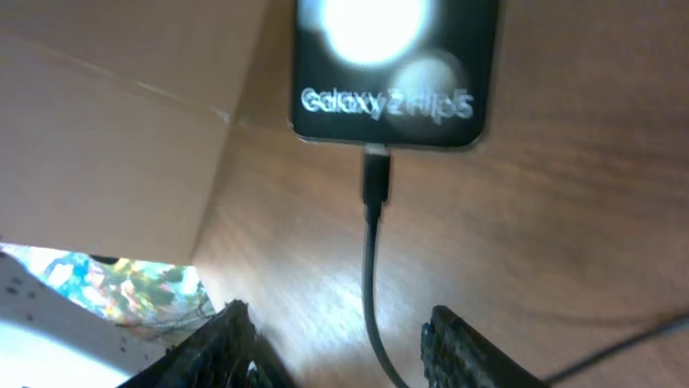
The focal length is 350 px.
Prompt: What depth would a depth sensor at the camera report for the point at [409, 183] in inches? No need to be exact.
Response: 14 in

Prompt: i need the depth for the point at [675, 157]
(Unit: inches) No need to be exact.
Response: 8 in

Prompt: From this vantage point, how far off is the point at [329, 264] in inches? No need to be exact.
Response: 17 in

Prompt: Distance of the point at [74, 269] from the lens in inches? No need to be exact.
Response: 81 in

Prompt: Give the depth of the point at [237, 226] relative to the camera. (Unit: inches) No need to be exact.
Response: 27 in

